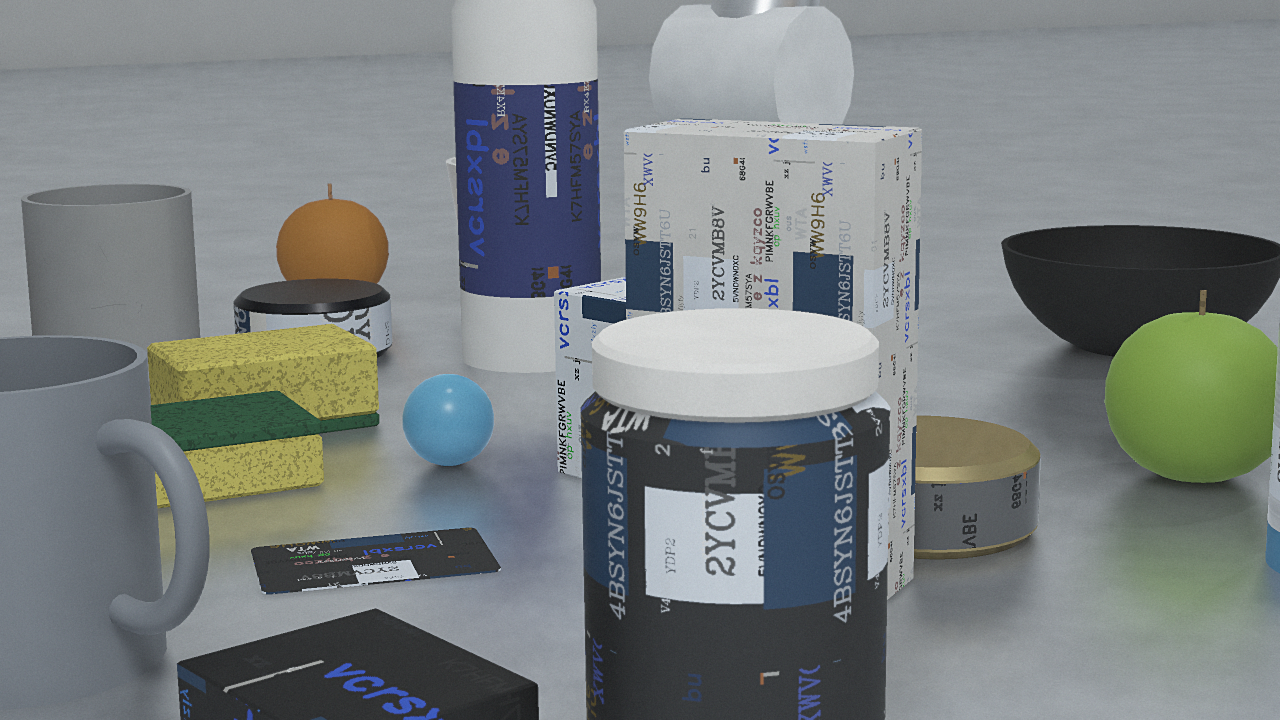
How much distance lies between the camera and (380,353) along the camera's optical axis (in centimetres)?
106.2

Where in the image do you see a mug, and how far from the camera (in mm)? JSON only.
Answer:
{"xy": [112, 262], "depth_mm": 989}

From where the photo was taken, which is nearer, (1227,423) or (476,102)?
(1227,423)

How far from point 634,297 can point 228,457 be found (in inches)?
8.49

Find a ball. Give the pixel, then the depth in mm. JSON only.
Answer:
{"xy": [448, 419], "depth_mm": 827}

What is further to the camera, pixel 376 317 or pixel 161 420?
pixel 376 317

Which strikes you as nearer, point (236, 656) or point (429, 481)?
point (236, 656)

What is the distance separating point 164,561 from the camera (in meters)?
0.72

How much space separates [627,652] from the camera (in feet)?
1.67

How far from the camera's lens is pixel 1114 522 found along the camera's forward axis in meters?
0.76

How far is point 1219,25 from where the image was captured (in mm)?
4277

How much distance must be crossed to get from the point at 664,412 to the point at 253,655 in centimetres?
15.2

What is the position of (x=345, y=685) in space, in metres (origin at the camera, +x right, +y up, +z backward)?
(-0.081, -0.089, -0.534)

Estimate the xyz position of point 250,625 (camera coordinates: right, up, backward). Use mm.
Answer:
(-131, -89, -657)

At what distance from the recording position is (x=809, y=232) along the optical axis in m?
0.64

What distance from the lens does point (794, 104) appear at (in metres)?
1.20

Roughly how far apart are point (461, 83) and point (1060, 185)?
85.2 centimetres

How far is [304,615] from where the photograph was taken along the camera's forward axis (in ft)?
2.19

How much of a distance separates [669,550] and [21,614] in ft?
0.70
